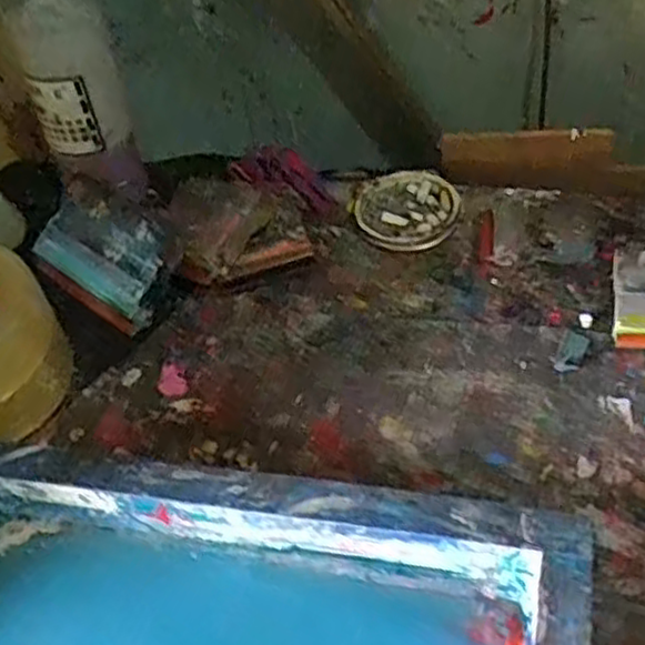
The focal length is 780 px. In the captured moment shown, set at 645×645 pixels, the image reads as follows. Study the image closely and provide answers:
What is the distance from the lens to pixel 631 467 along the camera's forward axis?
1.689ft

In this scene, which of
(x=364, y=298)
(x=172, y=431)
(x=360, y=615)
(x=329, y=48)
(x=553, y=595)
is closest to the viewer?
(x=553, y=595)

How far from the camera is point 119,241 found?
27.34 inches

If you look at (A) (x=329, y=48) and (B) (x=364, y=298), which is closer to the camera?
(B) (x=364, y=298)

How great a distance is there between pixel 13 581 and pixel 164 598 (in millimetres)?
110

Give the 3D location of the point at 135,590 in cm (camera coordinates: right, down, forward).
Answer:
(-12.1, 17.4, 52.1)

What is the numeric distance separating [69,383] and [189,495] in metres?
0.182

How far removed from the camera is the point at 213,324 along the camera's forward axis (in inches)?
26.76

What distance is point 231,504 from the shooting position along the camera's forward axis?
505 mm

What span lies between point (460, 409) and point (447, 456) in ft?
0.135

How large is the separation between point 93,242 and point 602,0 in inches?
24.45

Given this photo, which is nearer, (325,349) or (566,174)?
(325,349)

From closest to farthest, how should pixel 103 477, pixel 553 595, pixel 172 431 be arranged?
1. pixel 553 595
2. pixel 103 477
3. pixel 172 431

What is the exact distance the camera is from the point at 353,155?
1.145m

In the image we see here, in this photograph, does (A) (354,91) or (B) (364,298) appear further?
(A) (354,91)

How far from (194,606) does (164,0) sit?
810mm

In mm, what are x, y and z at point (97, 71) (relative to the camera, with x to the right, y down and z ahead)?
(-201, -225, 707)

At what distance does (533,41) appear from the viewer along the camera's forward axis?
0.940 metres

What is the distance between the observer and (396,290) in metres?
0.669

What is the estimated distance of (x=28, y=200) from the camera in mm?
867

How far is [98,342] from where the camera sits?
68.7cm

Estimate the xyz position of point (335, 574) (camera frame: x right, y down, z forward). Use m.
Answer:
(0.009, 0.161, 0.502)

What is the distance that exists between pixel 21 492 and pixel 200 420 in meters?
0.132
